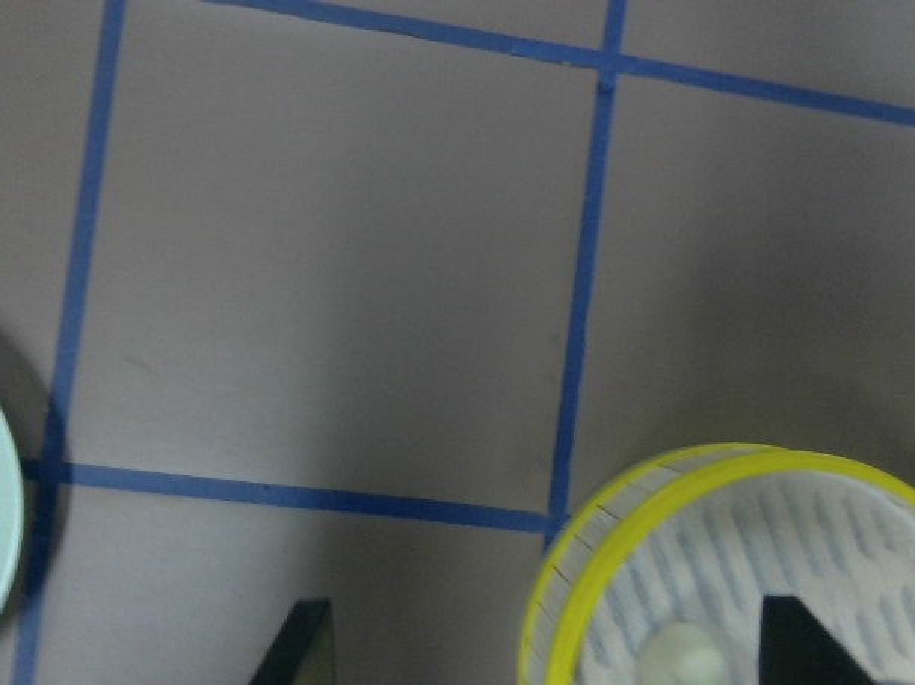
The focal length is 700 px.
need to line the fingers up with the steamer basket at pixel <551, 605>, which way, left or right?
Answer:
right
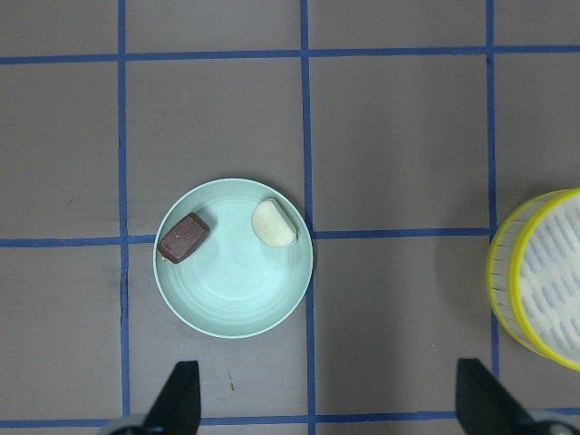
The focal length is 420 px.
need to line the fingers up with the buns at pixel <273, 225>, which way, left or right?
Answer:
left
